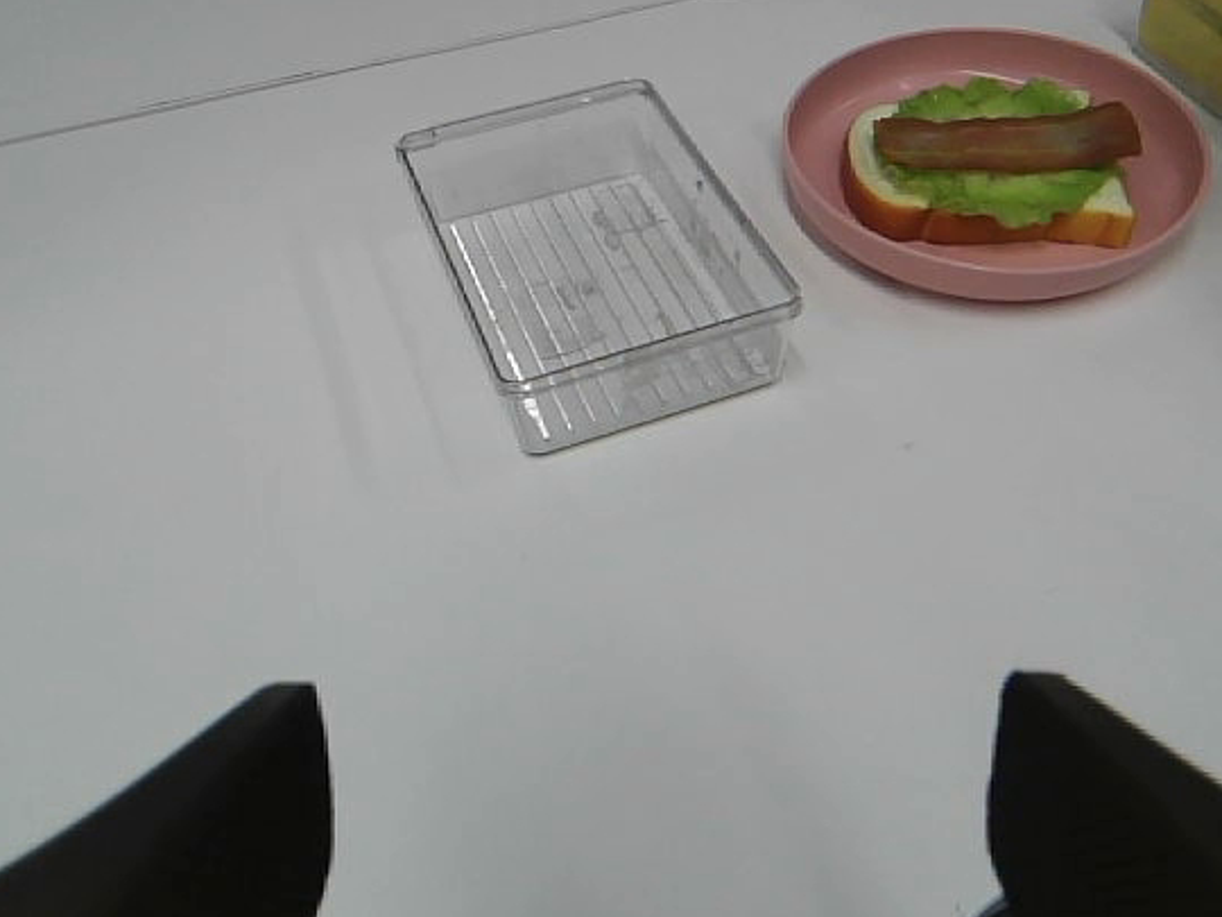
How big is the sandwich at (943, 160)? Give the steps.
Physical size ≈ 13.2 cm
Endpoints: (845, 159), (1119, 162)
Apparent size = √((1119 − 845)² + (162 − 159)²) = 274 px
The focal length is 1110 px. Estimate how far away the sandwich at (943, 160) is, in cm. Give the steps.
Depth = focal length × physical size / apparent size = 1110 × 13.2 / 274 = 53.5 cm
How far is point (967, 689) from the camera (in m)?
0.40
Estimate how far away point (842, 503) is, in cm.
45.4
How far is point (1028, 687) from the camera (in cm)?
11.2
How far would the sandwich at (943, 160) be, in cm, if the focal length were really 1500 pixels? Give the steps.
Depth = focal length × physical size / apparent size = 1500 × 13.2 / 274 = 72.3 cm
